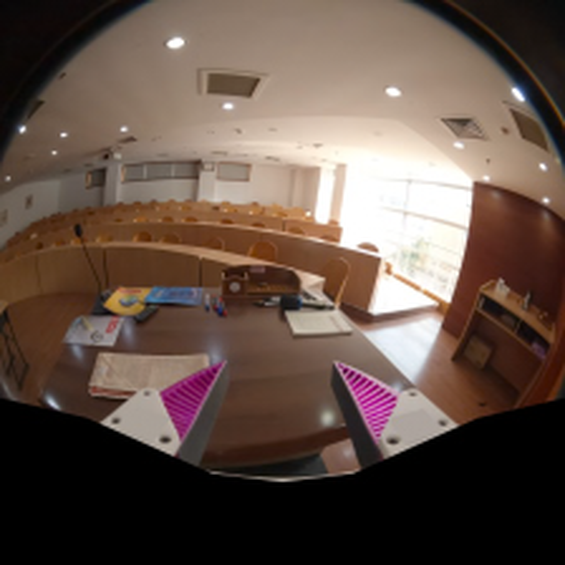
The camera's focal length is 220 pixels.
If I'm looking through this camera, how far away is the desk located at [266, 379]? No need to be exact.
~0.59 m.

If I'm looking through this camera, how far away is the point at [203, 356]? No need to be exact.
~0.62 m.

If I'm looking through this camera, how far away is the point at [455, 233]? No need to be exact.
~3.33 m.

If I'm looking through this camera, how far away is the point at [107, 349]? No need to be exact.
~0.54 m.

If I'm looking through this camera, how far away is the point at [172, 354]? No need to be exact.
~0.62 m.

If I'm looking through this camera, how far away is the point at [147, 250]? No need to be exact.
~2.34 m.

